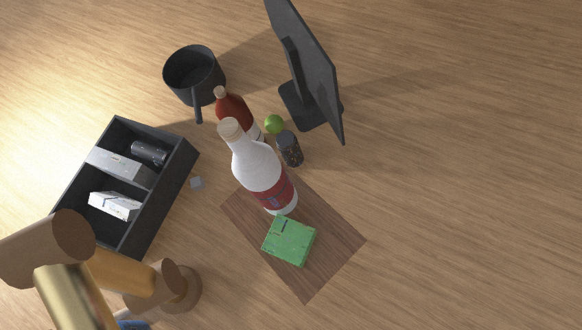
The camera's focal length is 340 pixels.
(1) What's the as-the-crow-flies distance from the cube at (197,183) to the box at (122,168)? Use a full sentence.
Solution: The distance of the cube at (197,183) from the box at (122,168) is about 224 millimetres.
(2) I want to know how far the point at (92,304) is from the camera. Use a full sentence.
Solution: The estimated depth of the point at (92,304) from the camera is 562 millimetres.
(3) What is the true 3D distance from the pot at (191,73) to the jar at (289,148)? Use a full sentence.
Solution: Measured point to point, the pot at (191,73) and the jar at (289,148) are 620 millimetres apart.
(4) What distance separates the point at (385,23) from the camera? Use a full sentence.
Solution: The z-distance from the camera to the point at (385,23) is 1239 millimetres.
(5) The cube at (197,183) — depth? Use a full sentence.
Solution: The range from the camera to the cube at (197,183) is 1085 millimetres.
